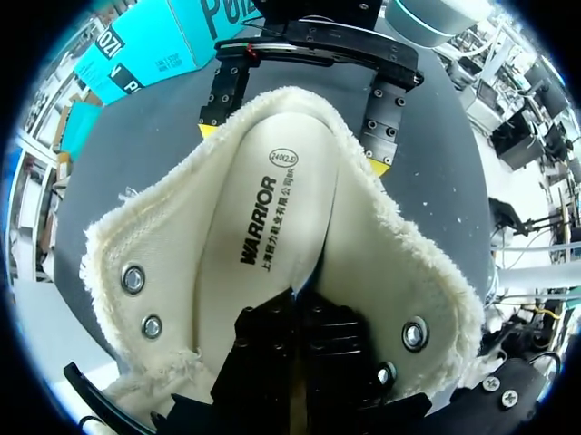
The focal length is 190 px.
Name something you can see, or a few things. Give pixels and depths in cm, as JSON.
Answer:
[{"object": "insole", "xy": [273, 227], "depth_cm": 11.1}]

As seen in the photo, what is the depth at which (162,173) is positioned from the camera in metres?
0.141

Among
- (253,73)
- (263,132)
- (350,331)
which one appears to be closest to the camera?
(350,331)

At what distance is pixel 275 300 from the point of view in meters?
0.095

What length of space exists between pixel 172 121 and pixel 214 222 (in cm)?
14.4

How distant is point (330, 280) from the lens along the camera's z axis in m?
0.104

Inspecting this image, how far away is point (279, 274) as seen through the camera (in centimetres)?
11.0

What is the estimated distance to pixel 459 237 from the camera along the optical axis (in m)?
0.127

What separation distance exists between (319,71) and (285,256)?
0.199 metres

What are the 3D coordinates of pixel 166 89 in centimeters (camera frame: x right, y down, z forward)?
(-17.8, -18.5, 16.9)

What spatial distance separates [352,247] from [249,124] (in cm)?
9.5

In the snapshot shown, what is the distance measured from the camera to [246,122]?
0.341 ft

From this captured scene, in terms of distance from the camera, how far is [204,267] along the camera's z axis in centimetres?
10.4

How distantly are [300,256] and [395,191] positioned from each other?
0.091 m

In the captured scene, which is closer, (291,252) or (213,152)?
(213,152)

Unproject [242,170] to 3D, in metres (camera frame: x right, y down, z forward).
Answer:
(-0.033, -0.033, 0.114)

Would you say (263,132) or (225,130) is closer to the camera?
(225,130)

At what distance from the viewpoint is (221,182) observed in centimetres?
10.7
